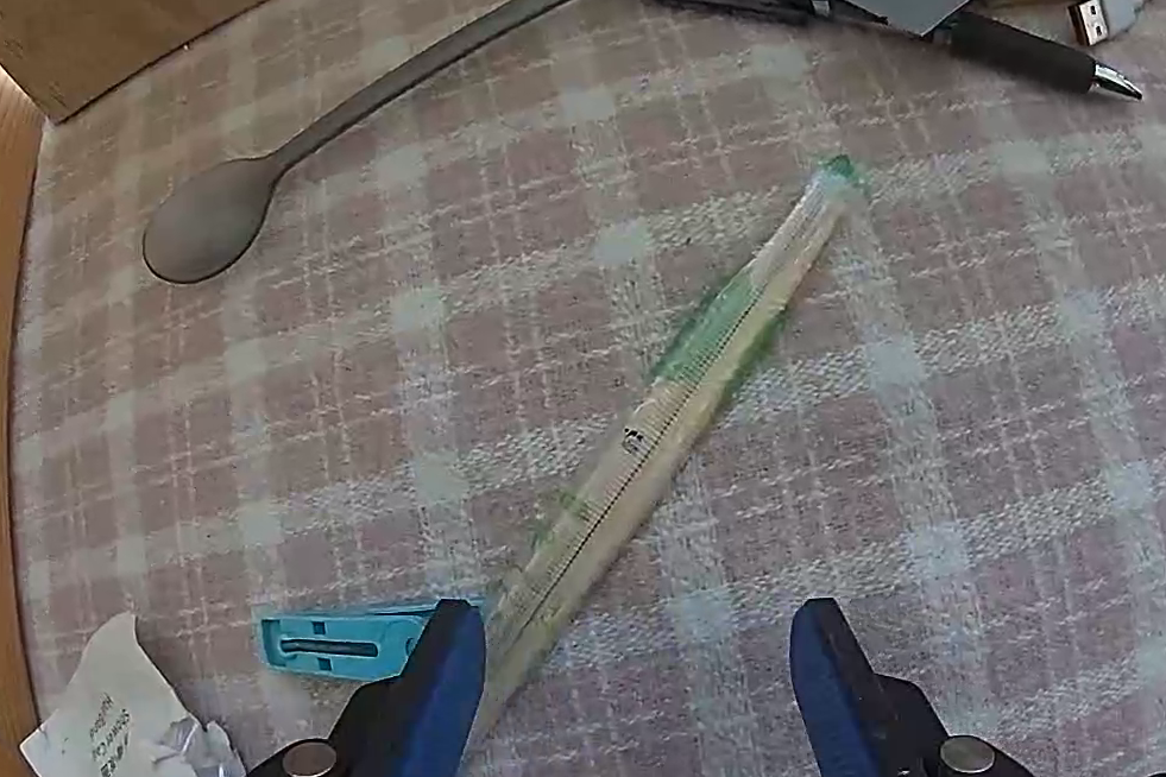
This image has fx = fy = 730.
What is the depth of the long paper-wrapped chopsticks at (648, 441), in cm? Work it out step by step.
Physical size ≈ 1.3 cm
Endpoints: (621, 422), (680, 464)
Apparent size = sqrt((680 - 621)^2 + (464 - 422)^2) = 72 px
Depth = focal length * physical size / apparent size = 730 * 1.3 / 72 = 13.2 cm
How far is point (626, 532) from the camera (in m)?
0.131
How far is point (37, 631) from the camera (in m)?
0.146
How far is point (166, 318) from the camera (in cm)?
15.4
